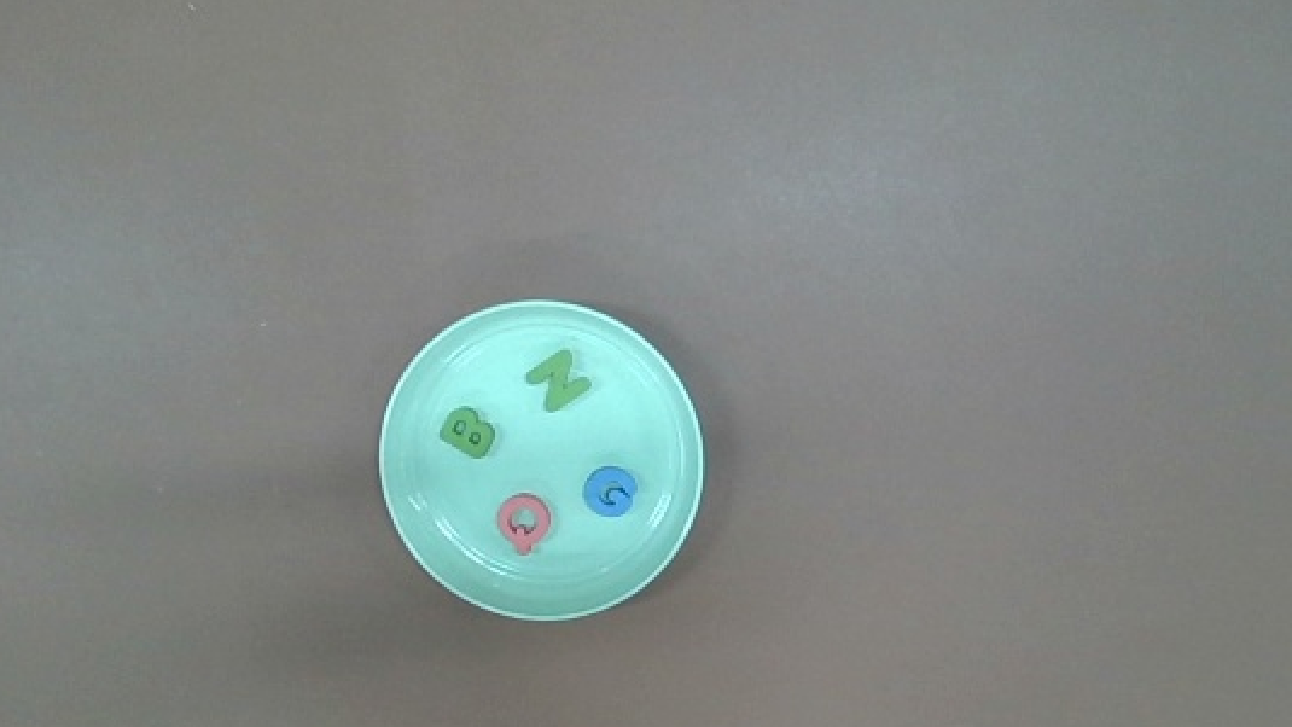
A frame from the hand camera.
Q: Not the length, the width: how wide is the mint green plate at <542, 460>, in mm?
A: Approximately 195 millimetres.
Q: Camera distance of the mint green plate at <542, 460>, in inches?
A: Approximately 23.2 inches.
